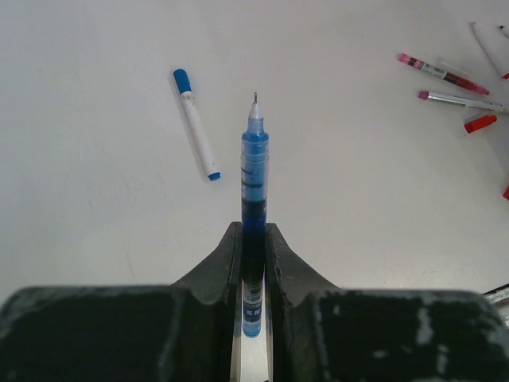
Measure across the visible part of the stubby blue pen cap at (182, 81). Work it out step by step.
Actual size ≈ 3.0 cm
Edge pixels: (178, 69), (185, 91)
Size in pixels = √((185 − 178)² + (91 − 69)²) = 23 px
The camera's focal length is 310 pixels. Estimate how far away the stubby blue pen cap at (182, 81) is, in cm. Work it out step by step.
Distance = focal length × actual size / size in pixels = 310 × 3.0 / 23 = 40.4 cm
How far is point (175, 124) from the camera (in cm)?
38.1
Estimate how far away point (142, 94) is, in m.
0.387
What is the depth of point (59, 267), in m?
0.359
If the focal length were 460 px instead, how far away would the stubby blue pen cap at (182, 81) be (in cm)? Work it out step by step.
Distance = focal length × actual size / size in pixels = 460 × 3.0 / 23 = 60.0 cm
